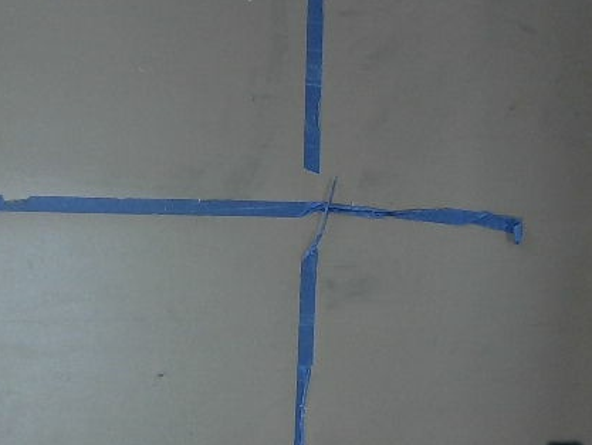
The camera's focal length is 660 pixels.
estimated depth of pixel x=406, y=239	422 mm
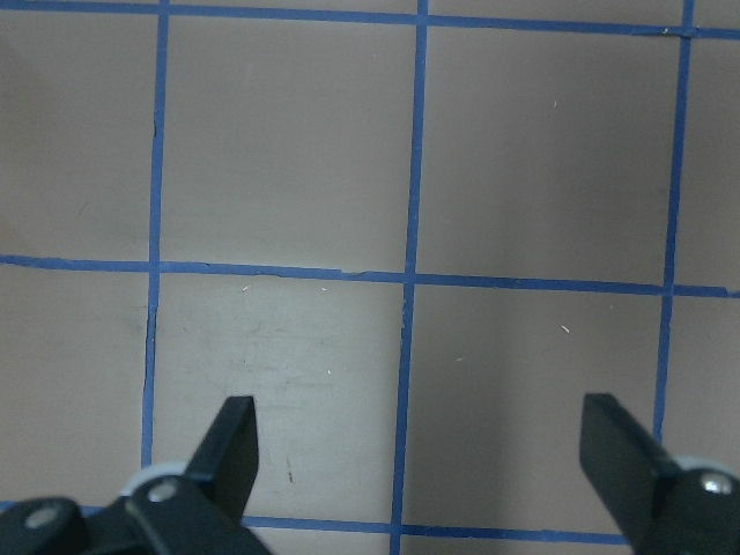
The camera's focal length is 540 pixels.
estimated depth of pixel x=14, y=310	509 mm
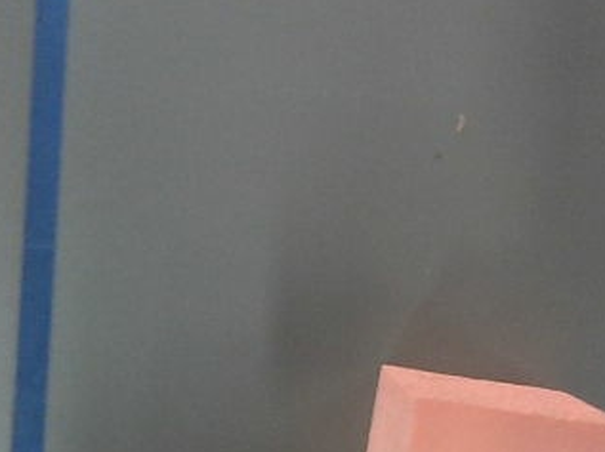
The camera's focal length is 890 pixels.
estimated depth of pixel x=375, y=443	263 mm
